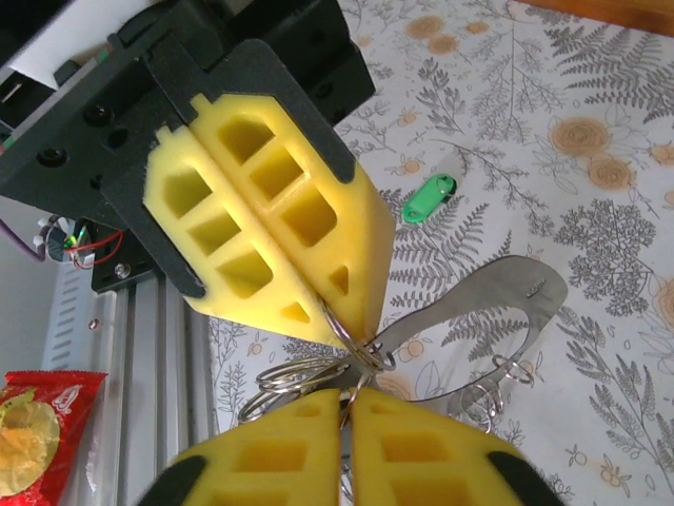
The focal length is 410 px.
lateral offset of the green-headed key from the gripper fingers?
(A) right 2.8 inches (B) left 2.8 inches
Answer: A
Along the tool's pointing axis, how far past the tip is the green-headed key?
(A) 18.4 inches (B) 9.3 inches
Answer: B
